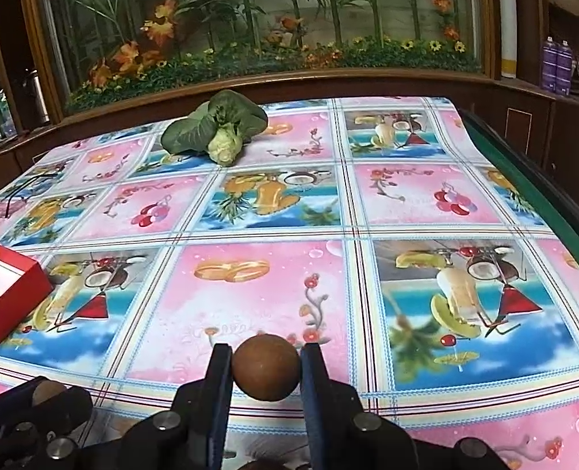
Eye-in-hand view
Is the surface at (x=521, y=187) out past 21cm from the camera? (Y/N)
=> Y
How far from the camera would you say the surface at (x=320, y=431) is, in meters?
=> about 0.073m
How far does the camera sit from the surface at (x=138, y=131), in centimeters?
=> about 55.1cm
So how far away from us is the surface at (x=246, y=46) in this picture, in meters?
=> about 1.178m
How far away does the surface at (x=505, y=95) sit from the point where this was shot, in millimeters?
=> about 1058mm
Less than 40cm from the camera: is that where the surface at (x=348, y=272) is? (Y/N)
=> Y
